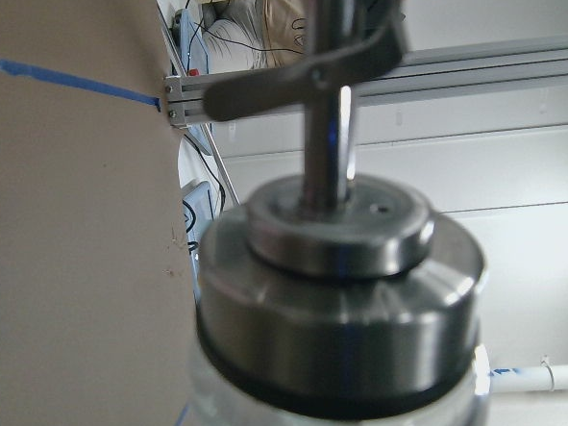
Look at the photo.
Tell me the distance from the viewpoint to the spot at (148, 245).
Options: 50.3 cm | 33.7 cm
50.3 cm
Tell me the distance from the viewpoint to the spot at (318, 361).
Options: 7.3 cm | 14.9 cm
14.9 cm
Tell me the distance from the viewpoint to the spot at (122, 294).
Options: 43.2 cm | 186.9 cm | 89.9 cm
43.2 cm
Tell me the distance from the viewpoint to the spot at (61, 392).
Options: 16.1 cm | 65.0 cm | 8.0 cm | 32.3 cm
32.3 cm
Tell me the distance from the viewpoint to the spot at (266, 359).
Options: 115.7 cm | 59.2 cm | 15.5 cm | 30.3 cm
15.5 cm
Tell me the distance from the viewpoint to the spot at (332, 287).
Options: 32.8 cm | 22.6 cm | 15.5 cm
15.5 cm
